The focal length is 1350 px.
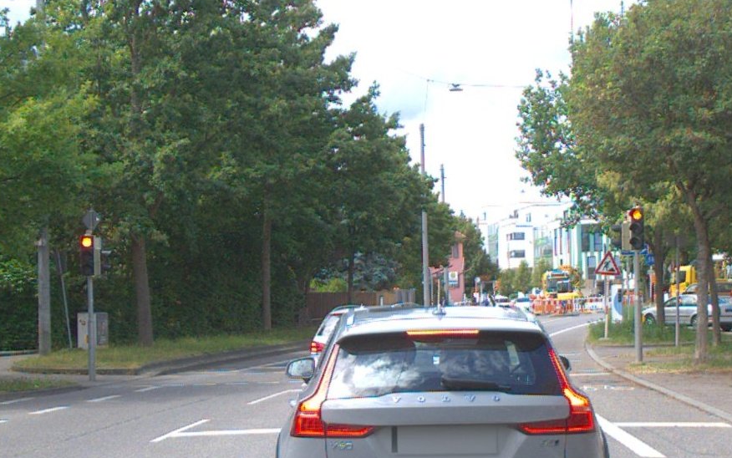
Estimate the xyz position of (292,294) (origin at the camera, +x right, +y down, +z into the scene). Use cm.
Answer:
(-346, 294, 6353)

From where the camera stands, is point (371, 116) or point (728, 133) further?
point (371, 116)

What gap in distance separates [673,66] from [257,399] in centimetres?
955

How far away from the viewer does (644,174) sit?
93.5ft

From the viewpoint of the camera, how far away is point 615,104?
82.5 ft

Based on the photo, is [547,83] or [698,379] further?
[547,83]

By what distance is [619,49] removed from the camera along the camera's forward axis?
81.5ft

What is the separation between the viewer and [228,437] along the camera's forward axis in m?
16.3

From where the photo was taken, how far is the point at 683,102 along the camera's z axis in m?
24.2

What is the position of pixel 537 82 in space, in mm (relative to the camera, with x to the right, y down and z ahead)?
(5408, -4390, 42851)

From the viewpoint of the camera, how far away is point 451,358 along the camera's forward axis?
8.60 m

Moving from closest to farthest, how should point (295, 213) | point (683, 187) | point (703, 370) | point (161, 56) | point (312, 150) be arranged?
1. point (703, 370)
2. point (683, 187)
3. point (161, 56)
4. point (312, 150)
5. point (295, 213)

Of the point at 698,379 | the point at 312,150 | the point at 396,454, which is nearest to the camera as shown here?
the point at 396,454

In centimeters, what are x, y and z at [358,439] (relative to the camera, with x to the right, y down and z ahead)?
(-4, 102, 684)

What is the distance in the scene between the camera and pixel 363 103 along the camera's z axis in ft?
172

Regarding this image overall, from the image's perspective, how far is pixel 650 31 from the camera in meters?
25.6

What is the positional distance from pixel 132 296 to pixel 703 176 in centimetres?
2802

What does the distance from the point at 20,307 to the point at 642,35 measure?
26343 millimetres

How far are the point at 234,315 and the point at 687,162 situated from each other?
3461cm

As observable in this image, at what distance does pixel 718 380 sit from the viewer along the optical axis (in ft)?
76.6

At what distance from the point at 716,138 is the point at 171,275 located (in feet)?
98.5

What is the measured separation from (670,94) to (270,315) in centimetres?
2828
